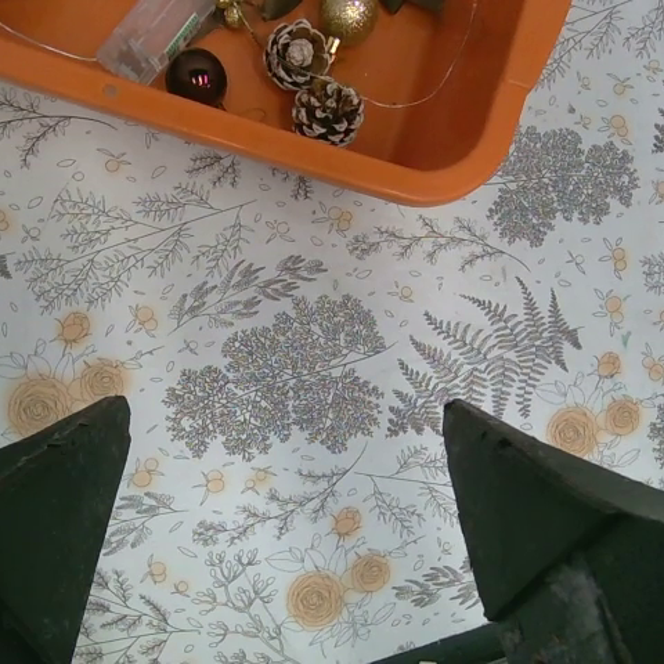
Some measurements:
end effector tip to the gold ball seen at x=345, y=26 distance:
278 millimeters
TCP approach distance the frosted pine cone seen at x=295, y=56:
246 millimeters
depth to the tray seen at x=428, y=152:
317 millimeters
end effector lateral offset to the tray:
right: 82 millimeters
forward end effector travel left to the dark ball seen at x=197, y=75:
238 millimeters
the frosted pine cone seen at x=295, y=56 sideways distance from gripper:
right: 4 millimeters
